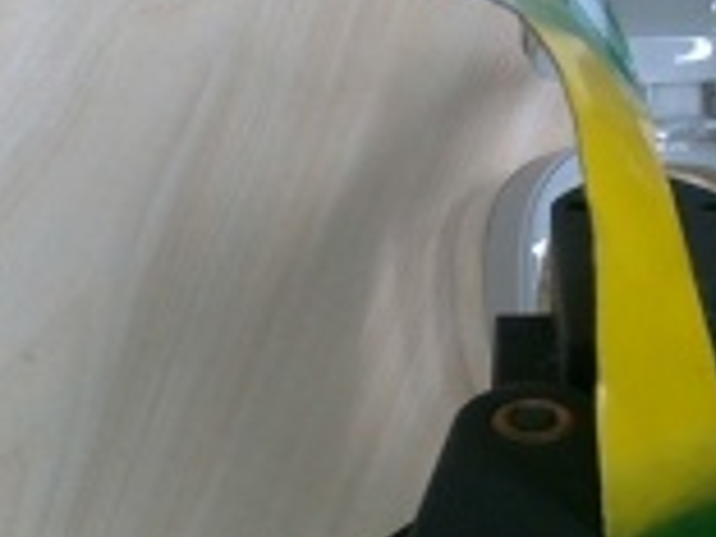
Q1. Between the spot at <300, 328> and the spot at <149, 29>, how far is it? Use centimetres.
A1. 9.3 centimeters.

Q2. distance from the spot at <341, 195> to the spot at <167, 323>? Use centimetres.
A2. 5.9 centimeters.

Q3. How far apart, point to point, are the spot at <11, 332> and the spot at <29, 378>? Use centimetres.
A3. 1.3 centimeters.

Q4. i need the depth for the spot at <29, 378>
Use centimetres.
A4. 28.9 centimeters.

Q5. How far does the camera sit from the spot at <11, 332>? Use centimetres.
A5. 28.9 centimeters.

